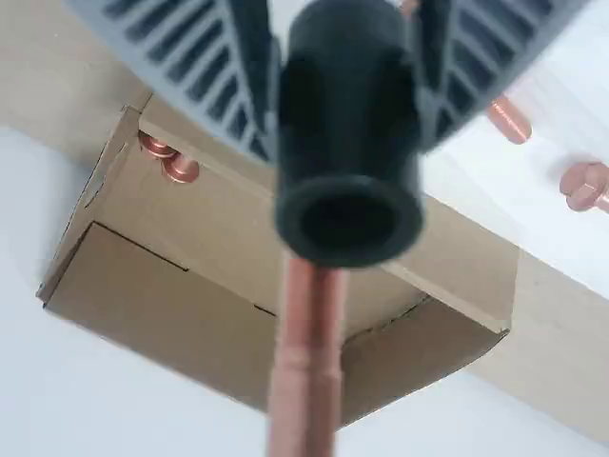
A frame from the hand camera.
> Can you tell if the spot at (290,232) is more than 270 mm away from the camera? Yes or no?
No.
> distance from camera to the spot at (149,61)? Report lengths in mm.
Roughly 95 mm.
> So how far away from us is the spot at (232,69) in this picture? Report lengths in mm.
Its depth is about 105 mm.
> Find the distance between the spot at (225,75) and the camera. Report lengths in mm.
The camera is 106 mm from the spot at (225,75).
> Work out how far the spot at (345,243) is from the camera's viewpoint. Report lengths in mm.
121 mm, roughly.
